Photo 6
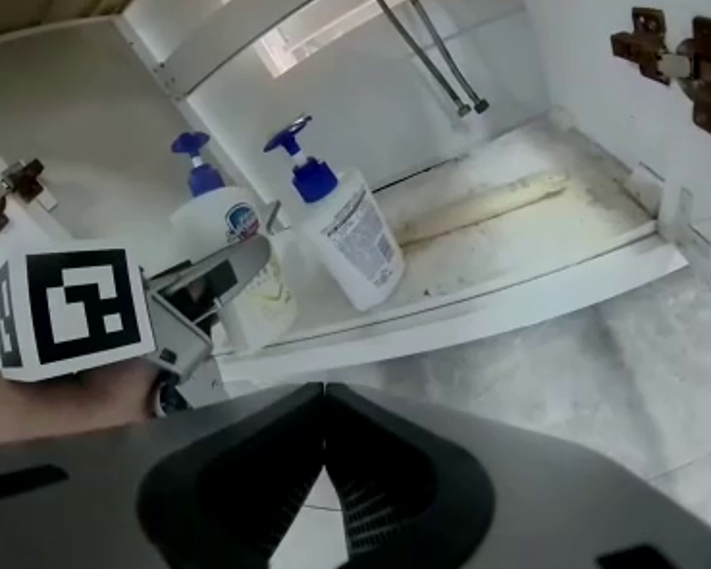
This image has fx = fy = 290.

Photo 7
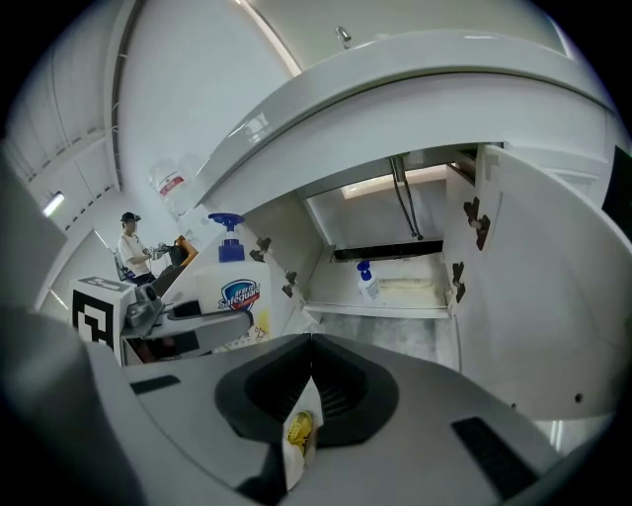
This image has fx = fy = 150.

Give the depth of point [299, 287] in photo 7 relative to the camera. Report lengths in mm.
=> 644 mm
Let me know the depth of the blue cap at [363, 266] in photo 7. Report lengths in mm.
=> 419 mm
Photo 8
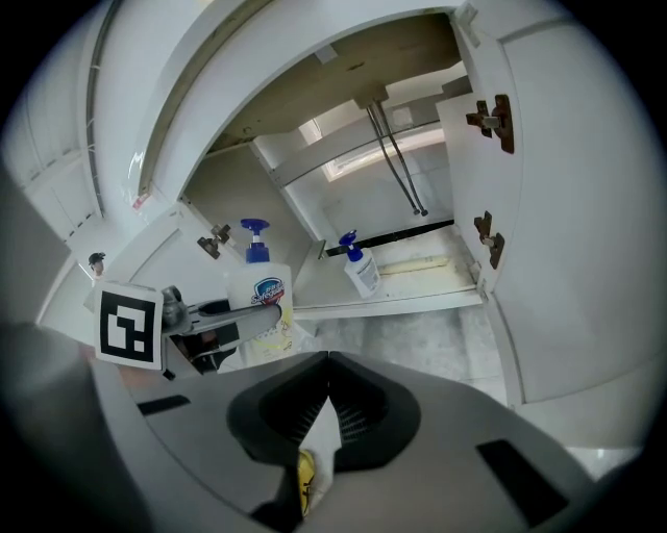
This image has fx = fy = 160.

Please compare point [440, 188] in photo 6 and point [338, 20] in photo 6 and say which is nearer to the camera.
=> Point [440, 188] in photo 6
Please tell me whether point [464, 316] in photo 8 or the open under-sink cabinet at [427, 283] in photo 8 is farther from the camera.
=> Point [464, 316] in photo 8
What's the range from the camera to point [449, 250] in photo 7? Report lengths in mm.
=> 389 mm
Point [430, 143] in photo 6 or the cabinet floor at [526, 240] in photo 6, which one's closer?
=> The cabinet floor at [526, 240] in photo 6
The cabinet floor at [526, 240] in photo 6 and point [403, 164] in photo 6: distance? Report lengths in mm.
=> 445 mm
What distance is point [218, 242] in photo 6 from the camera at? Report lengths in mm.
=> 218 mm
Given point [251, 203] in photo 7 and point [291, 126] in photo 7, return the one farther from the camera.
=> Point [251, 203] in photo 7
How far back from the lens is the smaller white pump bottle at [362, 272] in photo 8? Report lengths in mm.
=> 341 mm
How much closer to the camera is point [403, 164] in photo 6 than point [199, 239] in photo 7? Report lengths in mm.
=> 352 mm
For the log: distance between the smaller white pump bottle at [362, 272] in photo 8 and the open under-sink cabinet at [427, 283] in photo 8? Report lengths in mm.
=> 163 mm
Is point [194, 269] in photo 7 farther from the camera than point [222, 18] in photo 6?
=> No
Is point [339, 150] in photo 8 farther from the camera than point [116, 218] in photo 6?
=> Yes
